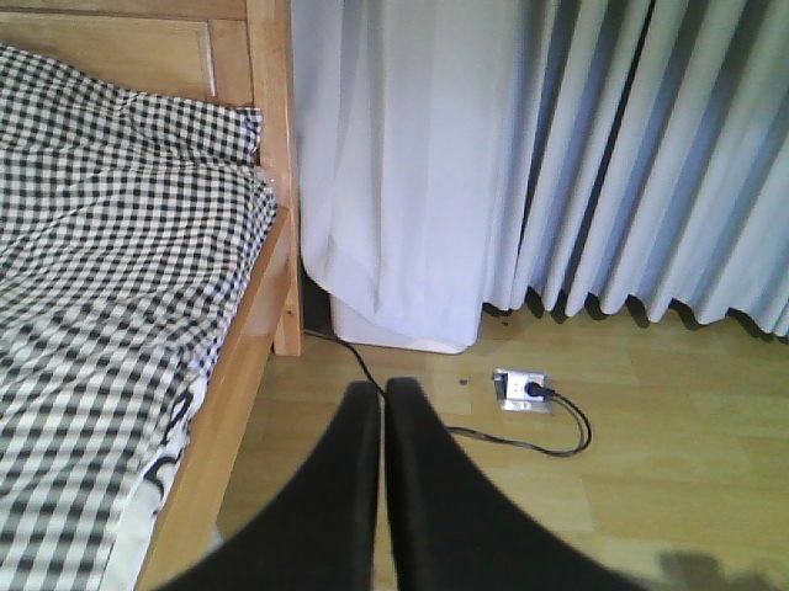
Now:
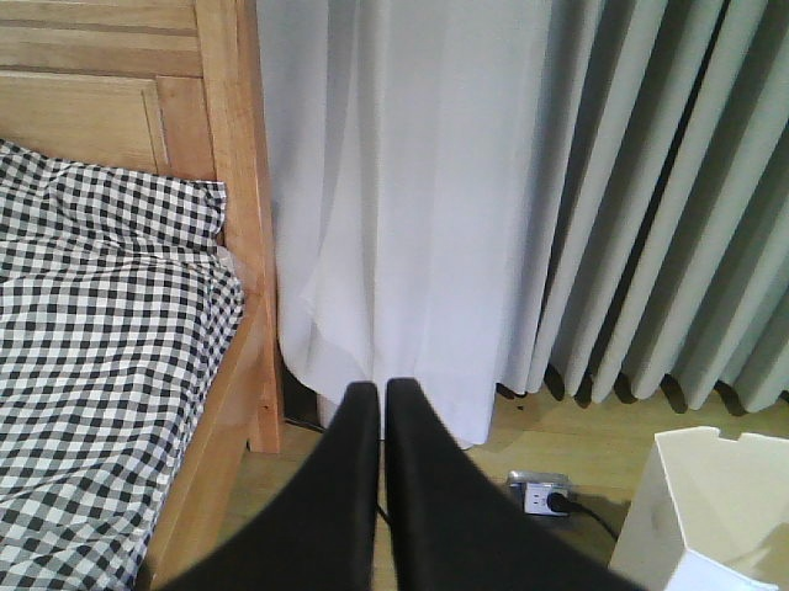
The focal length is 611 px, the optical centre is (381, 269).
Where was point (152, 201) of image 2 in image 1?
[203, 122]
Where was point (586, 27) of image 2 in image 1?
out of view
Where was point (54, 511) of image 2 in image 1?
[163, 308]
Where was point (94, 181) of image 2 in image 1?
[158, 106]
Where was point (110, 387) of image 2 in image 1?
[187, 245]
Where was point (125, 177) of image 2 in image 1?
[181, 104]
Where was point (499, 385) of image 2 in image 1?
[486, 304]
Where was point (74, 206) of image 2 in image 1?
[143, 124]
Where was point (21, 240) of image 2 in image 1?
[106, 146]
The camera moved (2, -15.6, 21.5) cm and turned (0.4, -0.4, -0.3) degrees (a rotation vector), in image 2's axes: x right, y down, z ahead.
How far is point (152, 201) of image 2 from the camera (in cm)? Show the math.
Same point in image 1: (203, 122)
Lens distortion: small
Corrected for the turn = (203, 122) rotated by (-0.4, 0.4, 0.3) degrees = (209, 126)
Disparity in y = 126 - 201 = -75 px
Pixels from centre = 126 - 269 = -143 px
Depth = (focal length × move down - pixels from centre × move ahead) / disparity = (611 × (-15.6) - (-143) × 21.5) / (-75) = (-9531.6 - (-3074.5)) / (-75) = -6457.1 / (-75) = 86.1 cm
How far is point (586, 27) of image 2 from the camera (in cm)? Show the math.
Same point in image 1: out of view, so can't triangulate
Depth by eye ≈ 91.3 cm
